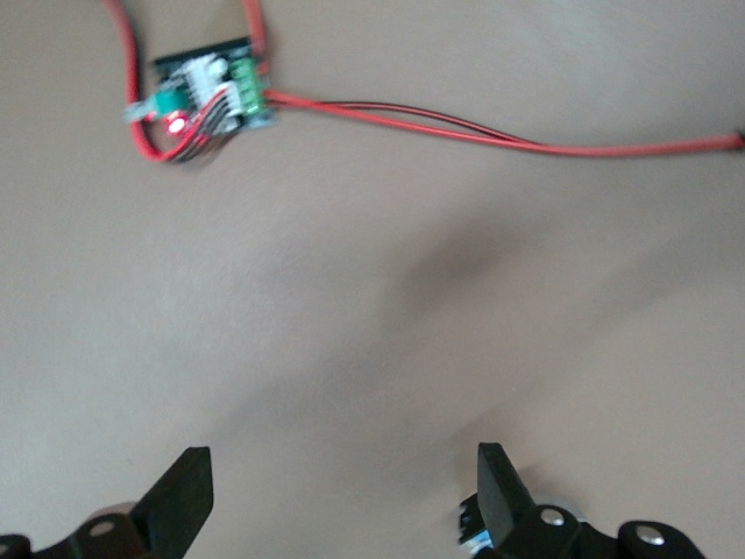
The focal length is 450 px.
Q: In the image from the wrist camera, what shift lines the gripper up on the small circuit board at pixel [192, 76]?
A: I'd say 67 mm to the left and 147 mm up.
Q: By how much should the gripper move forward to bring its tips level with the small circuit board?
A: The small circuit board is 37 mm ahead.
